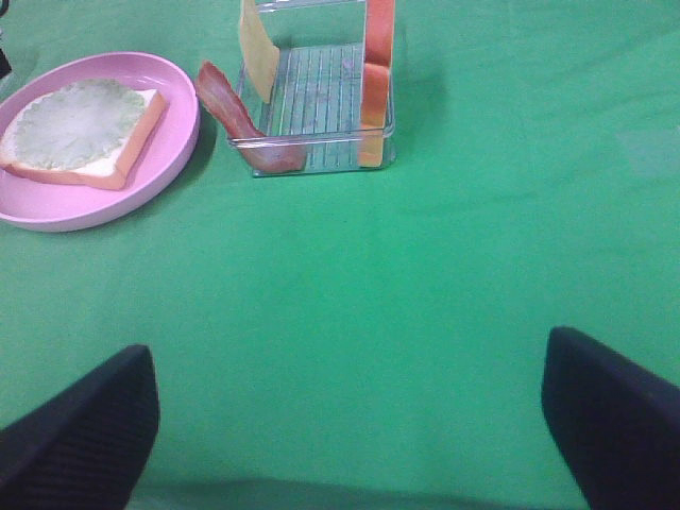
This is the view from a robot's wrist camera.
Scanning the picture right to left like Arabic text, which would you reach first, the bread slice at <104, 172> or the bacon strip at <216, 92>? the bacon strip
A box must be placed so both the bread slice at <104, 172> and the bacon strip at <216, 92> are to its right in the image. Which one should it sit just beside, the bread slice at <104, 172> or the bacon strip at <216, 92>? the bread slice
